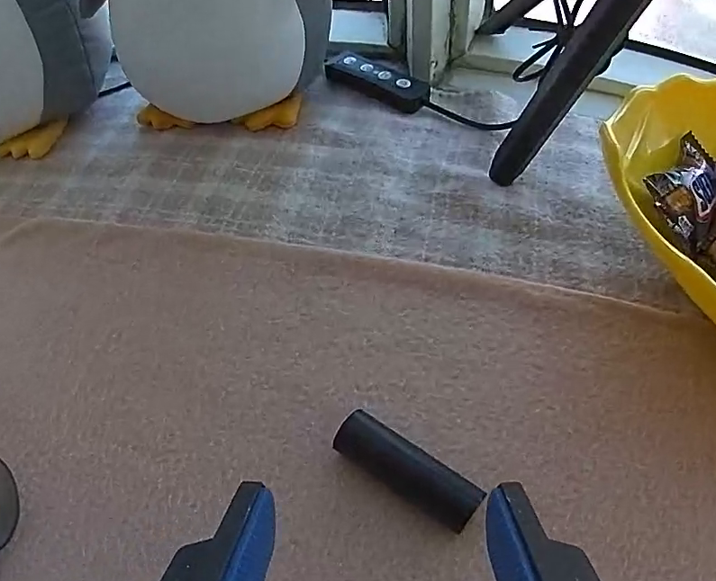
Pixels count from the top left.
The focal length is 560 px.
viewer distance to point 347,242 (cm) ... 25
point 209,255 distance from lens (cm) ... 25
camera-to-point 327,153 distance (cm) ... 29
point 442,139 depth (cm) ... 29
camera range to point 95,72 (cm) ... 32
